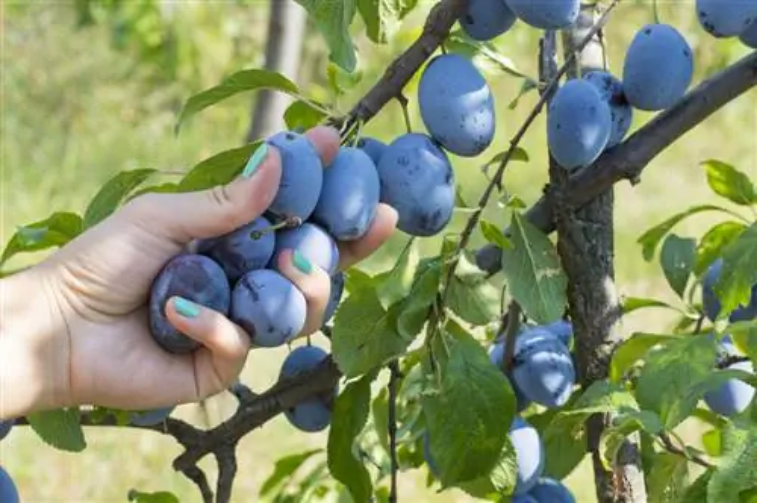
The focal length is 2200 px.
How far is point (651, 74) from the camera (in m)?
0.93
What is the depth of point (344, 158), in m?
0.86
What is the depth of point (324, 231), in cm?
87.1
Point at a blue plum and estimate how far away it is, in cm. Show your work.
Location: (456, 105)
Endpoints: (439, 56), (474, 155)
Size in pixels = √((474 − 439)² + (155 − 56)²) = 105 px
True size ≈ 4.2 cm
Depth = focal length × true size ÷ size in pixels = 2200 × 4.2 ÷ 105 = 88.0 cm
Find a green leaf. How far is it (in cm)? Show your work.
Location: (468, 414)
Endpoints: (462, 481), (474, 340)
Size in pixels = √((474 − 462)² + (481 − 340)²) = 142 px
True size ≈ 5.9 cm
Depth = focal length × true size ÷ size in pixels = 2200 × 5.9 ÷ 142 = 91.4 cm
